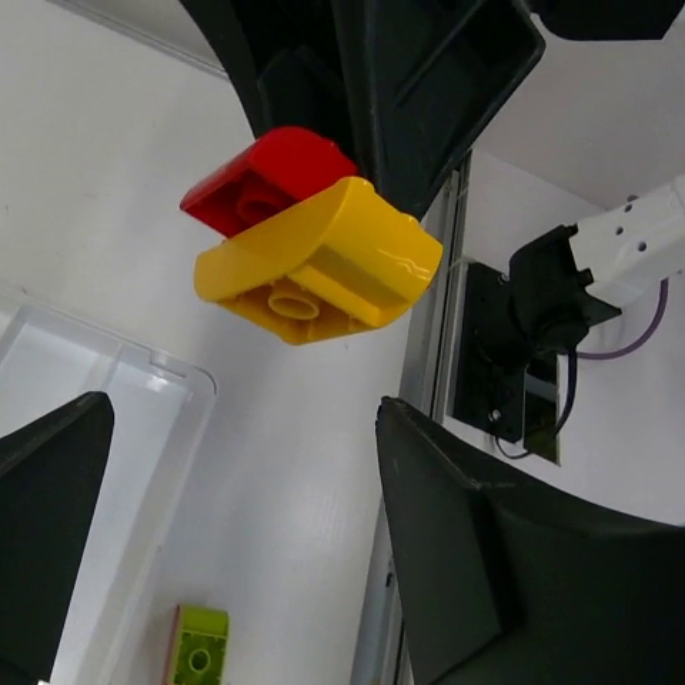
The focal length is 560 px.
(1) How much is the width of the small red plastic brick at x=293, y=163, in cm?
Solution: 1.7 cm, roughly.
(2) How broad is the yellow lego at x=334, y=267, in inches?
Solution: Looks like 1.4 in.
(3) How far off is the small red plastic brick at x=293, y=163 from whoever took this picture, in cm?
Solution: 13.2 cm from the camera.
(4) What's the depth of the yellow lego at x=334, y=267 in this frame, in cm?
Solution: That's 12.5 cm.
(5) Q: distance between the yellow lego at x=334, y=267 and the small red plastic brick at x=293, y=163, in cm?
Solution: My estimate is 2.8 cm.
